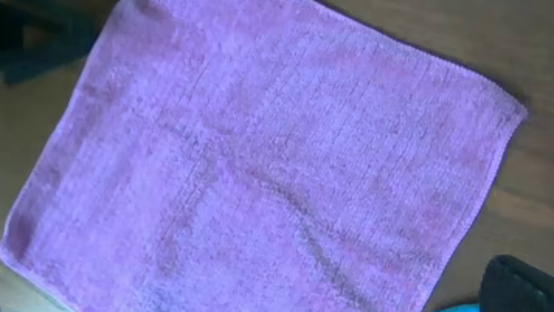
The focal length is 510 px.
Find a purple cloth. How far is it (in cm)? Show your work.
Pixel: (253, 194)
Edges: (71, 104), (432, 287)
Size in pixels = √((432 - 71)² + (287 - 104)²) = 405 px
Actual size ≈ 29.8 cm
Depth = focal length × actual size / size in pixels = 510 × 29.8 / 405 = 37.5 cm
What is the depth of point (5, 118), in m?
0.432
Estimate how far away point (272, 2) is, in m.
0.396
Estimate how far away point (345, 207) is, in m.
0.348
